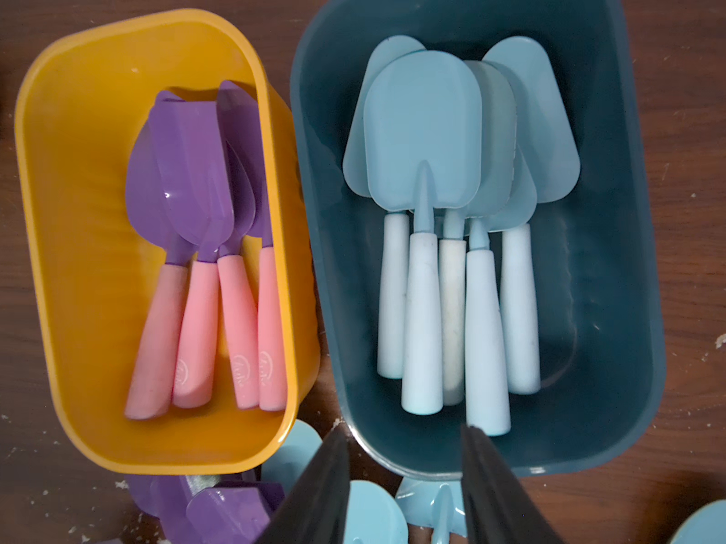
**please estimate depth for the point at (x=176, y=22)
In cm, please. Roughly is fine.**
About 19 centimetres.

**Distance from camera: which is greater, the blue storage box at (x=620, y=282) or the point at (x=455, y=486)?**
The point at (x=455, y=486).

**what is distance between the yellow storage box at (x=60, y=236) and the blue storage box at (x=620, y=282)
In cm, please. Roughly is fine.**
About 36 centimetres.

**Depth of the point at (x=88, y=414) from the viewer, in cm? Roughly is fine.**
About 23 centimetres.

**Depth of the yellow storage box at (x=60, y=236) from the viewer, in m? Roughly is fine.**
About 0.22 metres.

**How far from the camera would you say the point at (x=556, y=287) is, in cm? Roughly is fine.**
About 21 centimetres.

